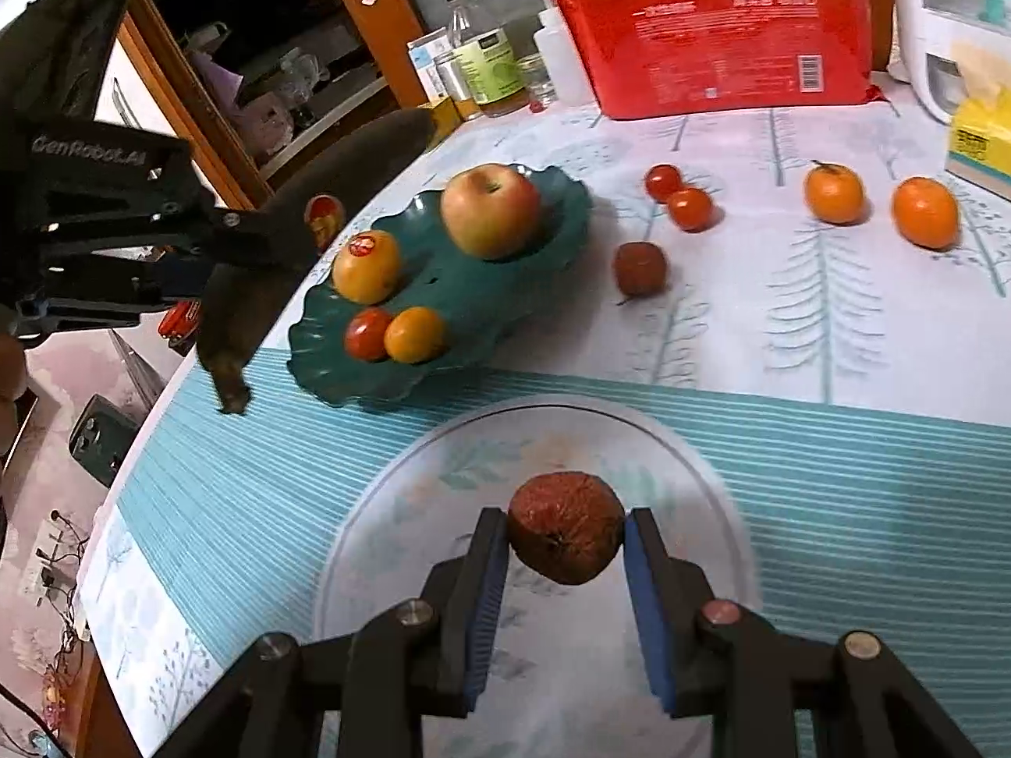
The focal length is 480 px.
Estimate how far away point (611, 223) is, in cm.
30.9
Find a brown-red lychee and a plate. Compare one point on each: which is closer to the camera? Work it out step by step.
Brown-red lychee: pixel (565, 528), depth ≈ 10.9 cm
Plate: pixel (548, 235), depth ≈ 30.9 cm
Compare the depths: 10.9 < 30.9
Answer: brown-red lychee
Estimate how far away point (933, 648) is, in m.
0.111
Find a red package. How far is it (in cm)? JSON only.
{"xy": [728, 44], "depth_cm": 31.6}
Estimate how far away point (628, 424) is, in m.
0.210
